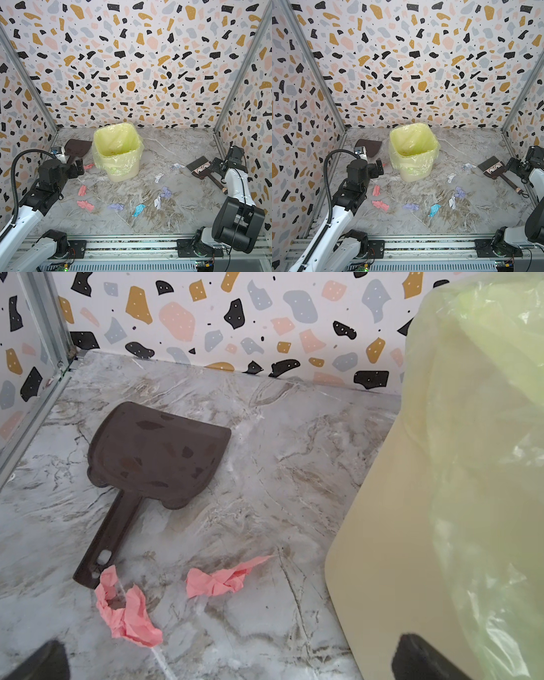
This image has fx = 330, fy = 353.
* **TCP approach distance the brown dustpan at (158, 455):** 32.7 cm.
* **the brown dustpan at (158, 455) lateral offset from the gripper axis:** Left by 8.6 cm.
